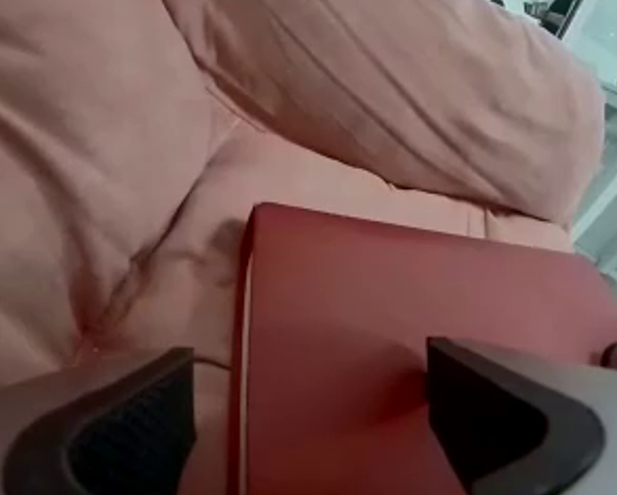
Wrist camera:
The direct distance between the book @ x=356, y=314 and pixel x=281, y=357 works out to 0.033 m.
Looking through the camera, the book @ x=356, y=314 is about 0.123 m away.
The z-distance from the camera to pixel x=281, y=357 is 0.111 m.
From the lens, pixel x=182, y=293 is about 0.144 m away.
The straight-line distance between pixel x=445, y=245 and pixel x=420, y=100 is 0.093 m.
